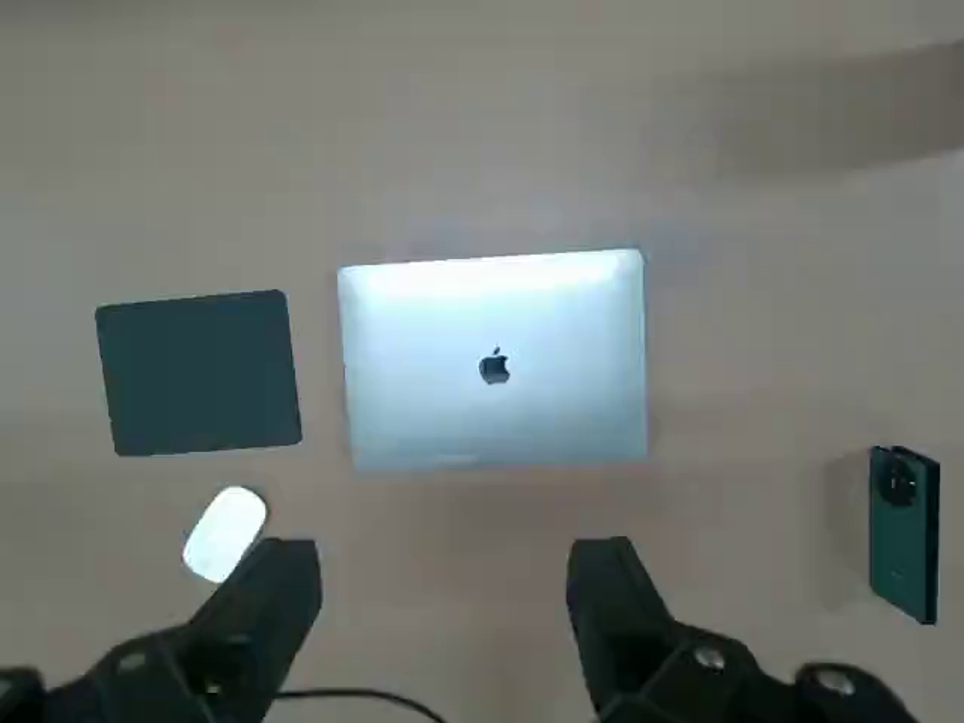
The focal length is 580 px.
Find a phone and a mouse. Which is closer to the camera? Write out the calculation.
Phone: at (906, 532), depth ≈ 55.1 cm
Mouse: at (226, 532), depth ≈ 61.3 cm
Depths: 55.1 < 61.3
Closer to the camera: phone
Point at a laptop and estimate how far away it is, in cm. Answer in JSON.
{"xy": [494, 362], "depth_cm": 59.2}
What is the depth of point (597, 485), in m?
0.609
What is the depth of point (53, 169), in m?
0.602
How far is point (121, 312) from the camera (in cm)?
61.3
